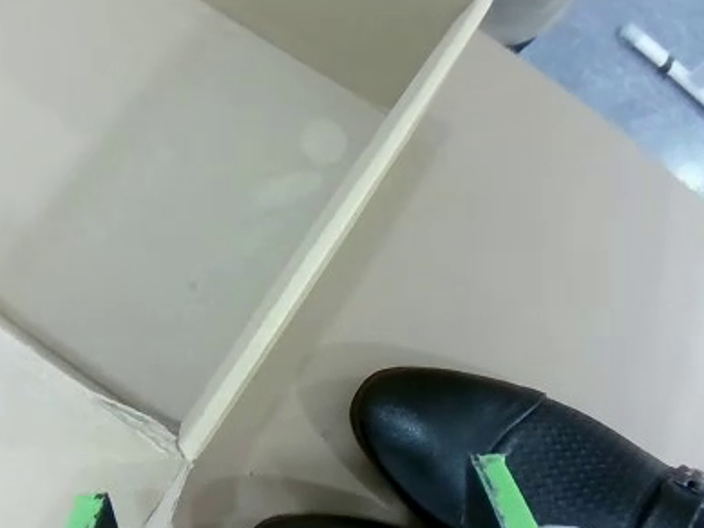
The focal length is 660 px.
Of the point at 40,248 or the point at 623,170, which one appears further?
the point at 623,170

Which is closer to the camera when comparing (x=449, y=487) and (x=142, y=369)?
(x=449, y=487)

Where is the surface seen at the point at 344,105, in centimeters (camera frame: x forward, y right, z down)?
(35.8, -0.3, -8.8)

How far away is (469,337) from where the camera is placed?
0.34m

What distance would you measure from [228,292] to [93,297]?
2.65 inches

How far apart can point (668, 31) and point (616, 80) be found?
0.32m

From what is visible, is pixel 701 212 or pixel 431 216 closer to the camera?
pixel 431 216

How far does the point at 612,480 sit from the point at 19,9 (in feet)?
1.32

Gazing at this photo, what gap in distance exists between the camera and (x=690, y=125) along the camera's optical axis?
1556 mm

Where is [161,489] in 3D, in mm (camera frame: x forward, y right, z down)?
(181, -55, 67)

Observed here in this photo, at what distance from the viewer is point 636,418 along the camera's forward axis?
35.1cm

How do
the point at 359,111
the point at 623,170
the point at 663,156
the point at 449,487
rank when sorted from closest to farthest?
the point at 449,487
the point at 359,111
the point at 623,170
the point at 663,156

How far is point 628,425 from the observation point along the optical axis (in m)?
0.35

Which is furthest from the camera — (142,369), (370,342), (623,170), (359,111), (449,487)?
(623,170)

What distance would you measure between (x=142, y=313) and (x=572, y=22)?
1.56m

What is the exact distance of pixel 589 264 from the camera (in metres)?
0.37

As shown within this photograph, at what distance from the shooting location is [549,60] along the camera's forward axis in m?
1.51

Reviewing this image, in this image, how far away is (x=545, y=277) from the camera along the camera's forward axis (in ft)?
1.18

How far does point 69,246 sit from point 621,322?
307 millimetres

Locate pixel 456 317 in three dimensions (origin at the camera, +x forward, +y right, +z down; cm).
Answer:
(34.1, 5.5, 2.8)

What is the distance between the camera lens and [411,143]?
36.2 centimetres

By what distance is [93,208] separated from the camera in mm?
314

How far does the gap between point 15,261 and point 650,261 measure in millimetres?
361
